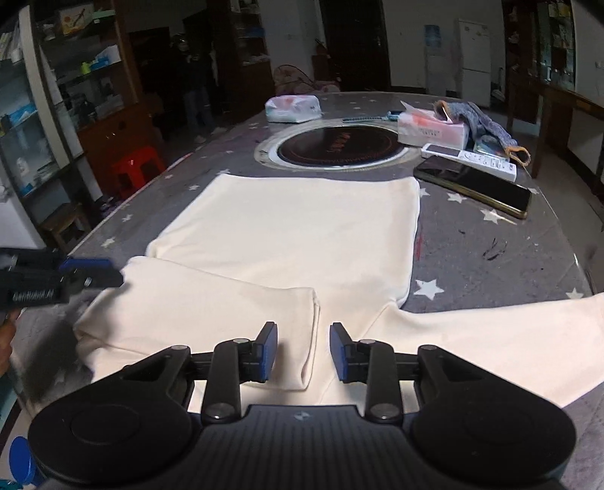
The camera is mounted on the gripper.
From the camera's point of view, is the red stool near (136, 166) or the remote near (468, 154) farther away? red stool
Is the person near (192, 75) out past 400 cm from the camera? nope
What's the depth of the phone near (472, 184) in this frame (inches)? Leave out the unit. 11.8
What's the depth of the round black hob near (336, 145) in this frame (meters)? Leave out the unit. 0.481
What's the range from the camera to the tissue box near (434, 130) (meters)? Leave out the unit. 0.383
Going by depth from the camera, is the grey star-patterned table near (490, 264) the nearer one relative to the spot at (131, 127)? yep
